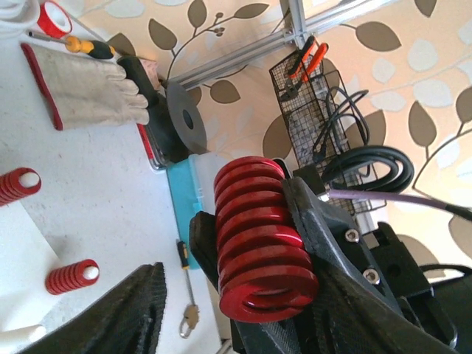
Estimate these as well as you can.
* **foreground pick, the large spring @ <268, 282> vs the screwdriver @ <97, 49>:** the large spring
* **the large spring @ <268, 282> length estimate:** 5.7 cm
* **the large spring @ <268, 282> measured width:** 2.7 cm
